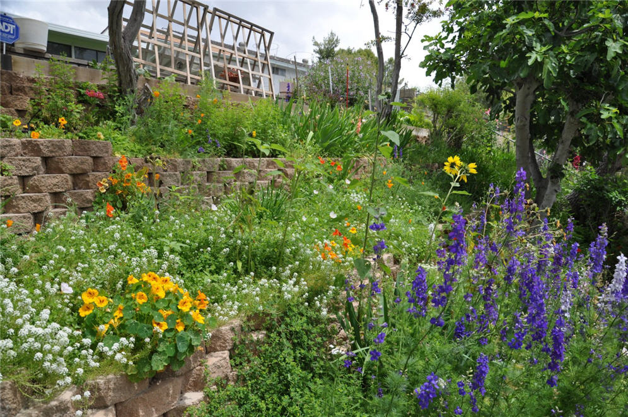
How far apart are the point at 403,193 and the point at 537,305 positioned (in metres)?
3.63

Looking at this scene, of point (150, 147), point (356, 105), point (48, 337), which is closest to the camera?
point (48, 337)

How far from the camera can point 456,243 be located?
6.42 feet

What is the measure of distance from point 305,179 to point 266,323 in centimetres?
243

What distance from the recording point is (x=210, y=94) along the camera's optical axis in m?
5.17

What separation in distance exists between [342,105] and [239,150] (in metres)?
4.91

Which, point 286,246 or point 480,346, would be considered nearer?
point 480,346

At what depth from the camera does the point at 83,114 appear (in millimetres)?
4078

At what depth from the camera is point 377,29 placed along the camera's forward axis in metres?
8.34

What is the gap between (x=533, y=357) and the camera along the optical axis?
2.11 metres

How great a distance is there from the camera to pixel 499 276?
241 centimetres

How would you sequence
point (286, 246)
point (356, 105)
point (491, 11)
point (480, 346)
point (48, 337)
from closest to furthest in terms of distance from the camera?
1. point (48, 337)
2. point (480, 346)
3. point (286, 246)
4. point (491, 11)
5. point (356, 105)

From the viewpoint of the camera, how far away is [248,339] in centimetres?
246

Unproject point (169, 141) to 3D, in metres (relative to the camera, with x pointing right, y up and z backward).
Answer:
(-1.38, 0.64, -4.16)

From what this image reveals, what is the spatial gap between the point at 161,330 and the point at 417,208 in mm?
3835

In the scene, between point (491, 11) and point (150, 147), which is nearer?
point (150, 147)

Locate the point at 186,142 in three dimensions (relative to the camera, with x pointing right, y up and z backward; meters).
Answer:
(-1.25, 0.65, -4.29)

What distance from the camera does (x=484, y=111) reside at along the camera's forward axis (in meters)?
9.70

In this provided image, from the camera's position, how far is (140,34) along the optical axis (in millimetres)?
7461

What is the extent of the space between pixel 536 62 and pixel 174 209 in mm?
4091

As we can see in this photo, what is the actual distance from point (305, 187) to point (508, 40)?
2.71 metres

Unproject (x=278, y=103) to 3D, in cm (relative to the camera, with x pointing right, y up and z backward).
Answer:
(-53, 157, -647)

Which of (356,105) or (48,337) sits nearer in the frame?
(48,337)
